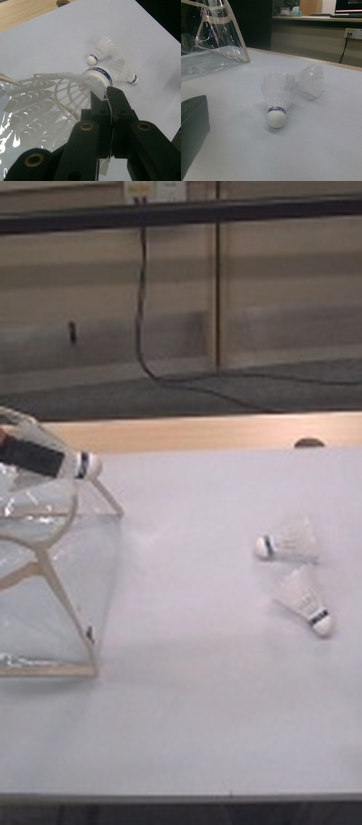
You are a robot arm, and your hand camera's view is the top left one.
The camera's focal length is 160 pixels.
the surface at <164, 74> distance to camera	20 inches.
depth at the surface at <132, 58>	20 inches.
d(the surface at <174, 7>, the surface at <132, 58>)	13 inches.
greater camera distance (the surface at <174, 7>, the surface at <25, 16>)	The surface at <174, 7>.
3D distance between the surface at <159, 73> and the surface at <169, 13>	12 inches.
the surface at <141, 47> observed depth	21 inches.
